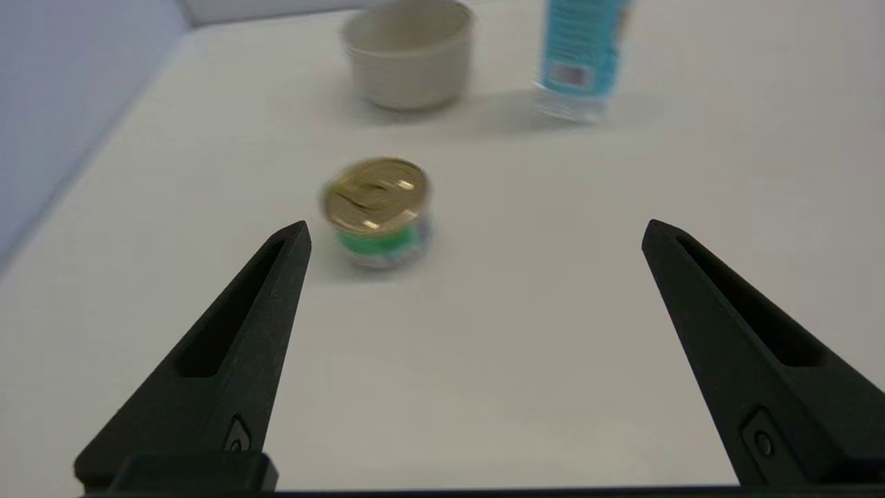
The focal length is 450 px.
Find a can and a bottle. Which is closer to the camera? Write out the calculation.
Can: at (377, 210), depth ≈ 27.0 cm
Bottle: at (580, 66), depth ≈ 32.9 cm
Compare the depths: 27.0 < 32.9
Closer to the camera: can
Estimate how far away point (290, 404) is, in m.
0.23
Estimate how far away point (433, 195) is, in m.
0.33
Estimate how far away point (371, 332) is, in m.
0.26
